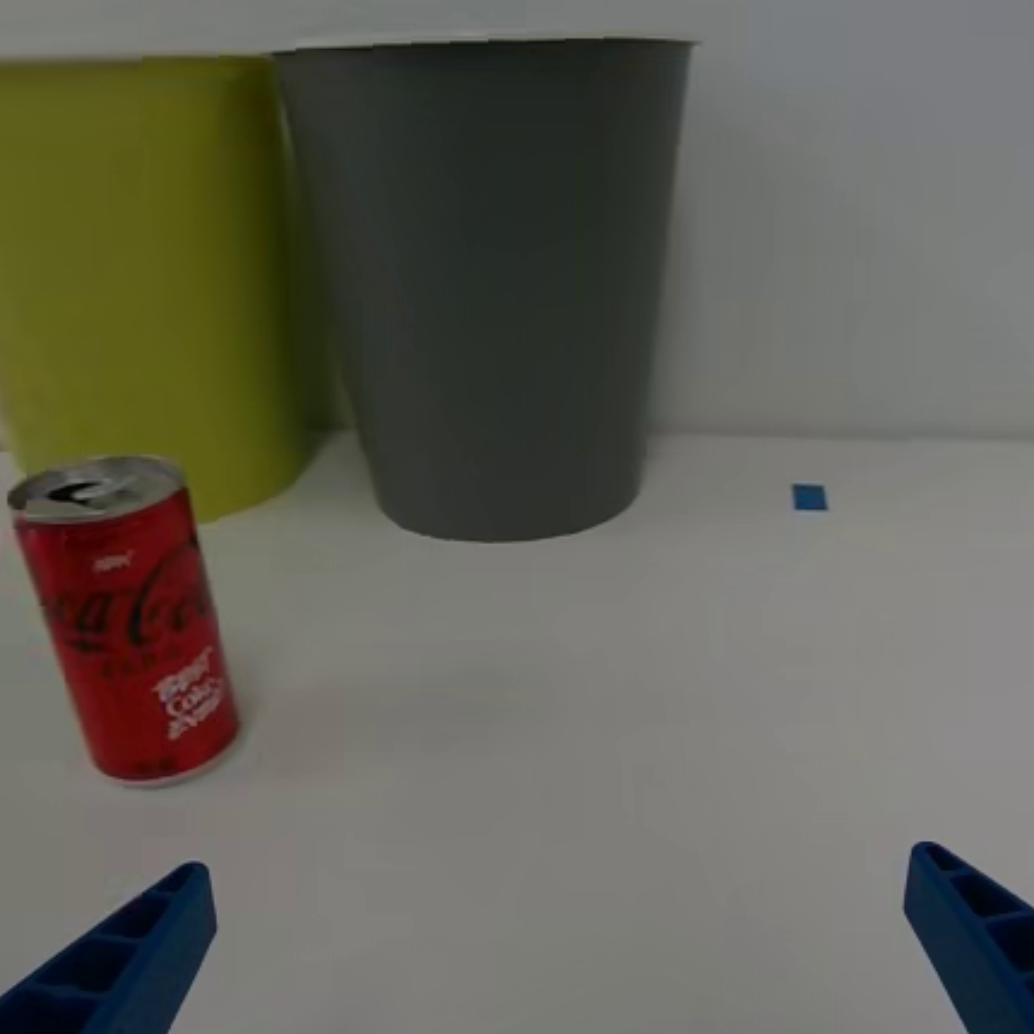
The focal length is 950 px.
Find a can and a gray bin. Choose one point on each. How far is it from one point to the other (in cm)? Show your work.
Can: pixel (126, 621), depth ≈ 29.1 cm
Gray bin: pixel (491, 282), depth ≈ 42.0 cm
Difference across the image ≈ 18.2 cm
Depth difference = 42.0 − 29.1 = 12.9 cm
Total distance = √(difference across the image² + depth difference²) = √(18.2² + 12.9²) = 22.3 cm
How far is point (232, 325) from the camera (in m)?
0.49
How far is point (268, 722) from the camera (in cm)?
35.7
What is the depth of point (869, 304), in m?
0.59
